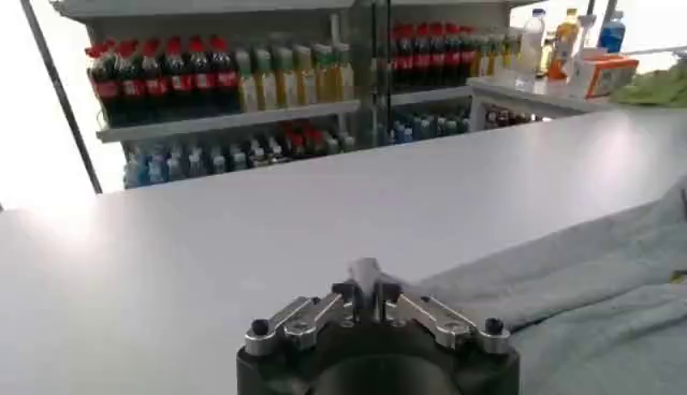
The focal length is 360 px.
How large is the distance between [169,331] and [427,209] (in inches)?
11.52

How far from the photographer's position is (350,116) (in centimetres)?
149.6

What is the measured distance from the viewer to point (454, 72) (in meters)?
1.465

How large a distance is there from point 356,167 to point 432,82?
1.062 m

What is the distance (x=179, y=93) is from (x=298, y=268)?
104.3cm

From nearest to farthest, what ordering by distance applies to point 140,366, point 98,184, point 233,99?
point 140,366
point 98,184
point 233,99

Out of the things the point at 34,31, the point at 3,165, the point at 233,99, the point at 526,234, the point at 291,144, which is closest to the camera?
the point at 526,234

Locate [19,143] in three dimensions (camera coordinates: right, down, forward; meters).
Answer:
(-1.466, -0.265, 1.588)

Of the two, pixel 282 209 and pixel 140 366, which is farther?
pixel 282 209

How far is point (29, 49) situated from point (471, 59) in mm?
1838

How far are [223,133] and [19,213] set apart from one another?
103.5cm

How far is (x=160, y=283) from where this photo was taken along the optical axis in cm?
31.9

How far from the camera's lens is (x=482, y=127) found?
53.96 inches

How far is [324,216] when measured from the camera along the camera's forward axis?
1.373 feet

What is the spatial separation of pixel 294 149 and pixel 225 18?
23.78 inches

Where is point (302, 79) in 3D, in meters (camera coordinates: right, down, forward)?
(-0.152, -0.436, 1.266)

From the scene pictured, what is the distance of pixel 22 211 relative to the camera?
1.510 feet

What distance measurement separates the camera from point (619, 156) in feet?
1.807

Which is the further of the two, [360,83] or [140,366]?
[360,83]

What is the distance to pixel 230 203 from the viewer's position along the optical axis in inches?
18.02

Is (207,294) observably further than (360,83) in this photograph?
No

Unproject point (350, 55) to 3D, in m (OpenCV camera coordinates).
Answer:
(0.022, -0.539, 1.299)

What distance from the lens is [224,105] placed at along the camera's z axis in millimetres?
1220
